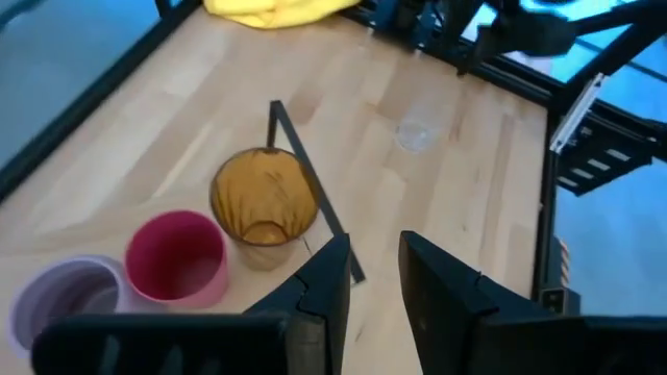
- How far are the pincers' tips from the ribbed lilac ceramic mug at pixel <79, 285> (centimetres)? Roughly is fine. Don't use digits.
- Thirty-two centimetres
- Where is the amber tumbler at pixel <263, 196> left-right relative to the gripper fingers, and how far (centimetres)? Roughly is fine. Don't use digits.
- Nine centimetres left
- Advance the TCP 7.7 centimetres along its approach direction: would it remain short of the red cup at pixel <177, 249>?
- Yes
- Is the red cup at pixel <177, 249> located at the right of the gripper, in this picture?
- No
